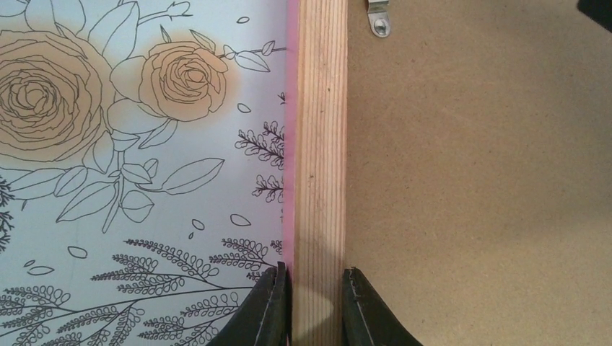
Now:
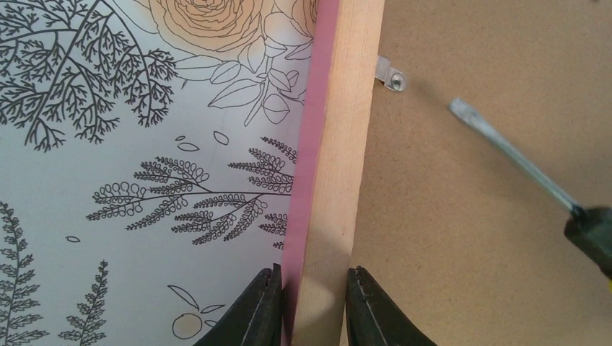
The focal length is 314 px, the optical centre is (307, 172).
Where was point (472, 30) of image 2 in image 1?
[363, 62]
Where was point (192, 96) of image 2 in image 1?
[35, 216]
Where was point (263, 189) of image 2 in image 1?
[137, 296]
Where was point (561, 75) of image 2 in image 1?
[496, 84]
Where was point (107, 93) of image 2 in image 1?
out of view
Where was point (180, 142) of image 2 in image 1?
[29, 267]
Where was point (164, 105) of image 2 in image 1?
[4, 233]
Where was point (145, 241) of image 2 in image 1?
out of view
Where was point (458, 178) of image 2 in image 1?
[371, 238]
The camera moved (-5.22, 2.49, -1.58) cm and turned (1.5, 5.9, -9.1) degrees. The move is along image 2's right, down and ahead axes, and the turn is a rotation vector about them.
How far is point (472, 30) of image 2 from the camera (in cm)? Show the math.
In image 1: (363, 62)
Lens distortion: small
Corrected for the turn = (363, 62) rotated by (-1.5, -5.9, 9.1) degrees = (345, 80)
Parallax in x = 345 - 472 = -127 px
Pixels from centre = 345 - 307 = 38 px
Depth = (focal length * move right - pixels from centre * move ahead) / parallax = (314 * (-5.22) - 38 * (-1.58)) / (-127) = (-1639.08 - (-60.04)) / (-127) = -1579.04 / (-127) = 12.4 cm
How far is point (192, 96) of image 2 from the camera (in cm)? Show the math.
In image 1: (35, 216)
Lens distortion: small
Corrected for the turn = (35, 216) rotated by (-1.5, -5.9, 9.1) degrees = (-33, 178)
Parallax in x = -33 - 192 = -225 px
Pixels from centre = -33 - 307 = -340 px
Depth = (focal length * move right - pixels from centre * move ahead) / parallax = (314 * (-5.22) - (-340) * (-1.58)) / (-225) = (-1639.08 - 537.2) / (-225) = -2176.28 / (-225) = 9.7 cm
